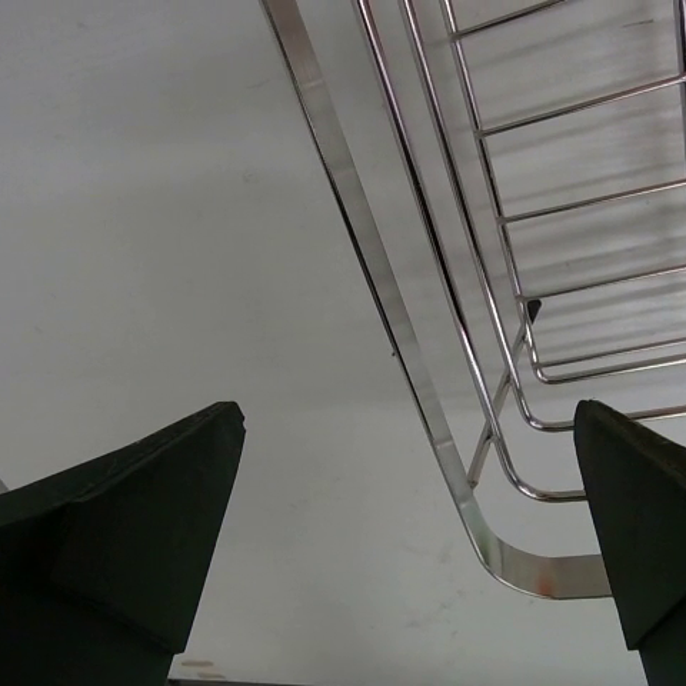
the dish rack at (515, 306) forward distance from tips along the approach axis = 0.08 metres
lateral correction for the dish rack at (515, 306) = 0.04 metres to the right
